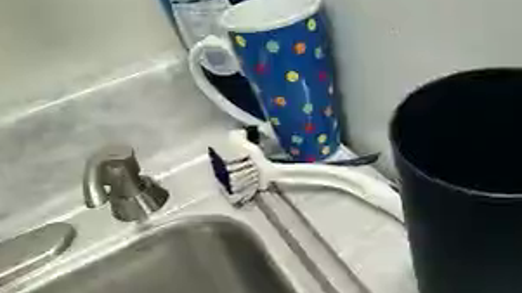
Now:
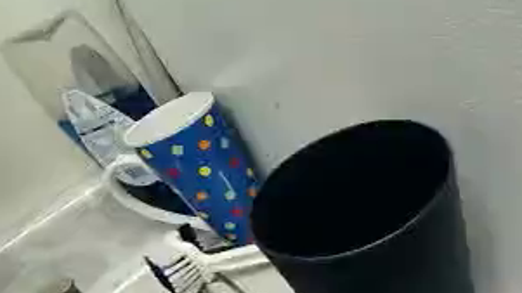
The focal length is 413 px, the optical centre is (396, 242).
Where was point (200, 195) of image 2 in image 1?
[278, 100]
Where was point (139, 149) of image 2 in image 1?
[233, 35]
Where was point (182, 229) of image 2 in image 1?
[250, 130]
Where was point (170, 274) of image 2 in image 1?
[231, 171]
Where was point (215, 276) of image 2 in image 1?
[270, 185]
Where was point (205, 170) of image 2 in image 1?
[292, 76]
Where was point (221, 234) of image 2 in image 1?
[283, 146]
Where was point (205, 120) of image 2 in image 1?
[308, 23]
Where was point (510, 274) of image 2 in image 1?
out of view
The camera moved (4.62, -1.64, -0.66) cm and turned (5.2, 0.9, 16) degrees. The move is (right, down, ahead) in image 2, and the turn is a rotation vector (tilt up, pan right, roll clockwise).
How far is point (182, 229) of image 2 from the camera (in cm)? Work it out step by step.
In image 1: (250, 130)
Lens distortion: small
With the camera's turn undone = (250, 130) rotated by (-5.2, -0.9, -16) degrees = (225, 213)
Parallax in x = 225 - 182 = 43 px
Pixels from centre = 225 - 396 = -171 px
Depth = (focal length * move right - pixels from centre * move ahead) / parallax = (413 * 4.62 - (-171) * (-0.66)) / 43 = (1908.06 - 112.86) / 43 = 1795.2 / 43 = 41.7 cm
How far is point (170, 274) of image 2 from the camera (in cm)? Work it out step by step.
In image 1: (231, 171)
Lens distortion: small
With the camera's turn undone = (231, 171) rotated by (-5.2, -0.9, -16) degrees = (217, 257)
Parallax in x = 217 - 170 = 47 px
Pixels from centre = 217 - 396 = -179 px
Depth = (focal length * move right - pixels from centre * move ahead) / parallax = (413 * 4.62 - (-179) * (-0.66)) / 47 = (1908.06 - 118.14) / 47 = 1789.92 / 47 = 38.1 cm
